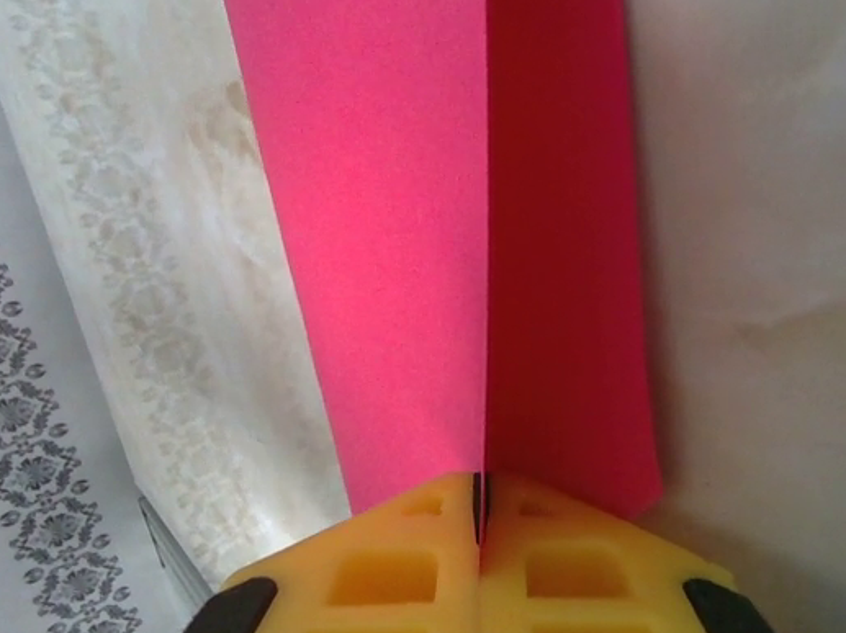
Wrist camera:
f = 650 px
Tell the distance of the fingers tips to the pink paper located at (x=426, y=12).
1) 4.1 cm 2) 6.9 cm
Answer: 2) 6.9 cm
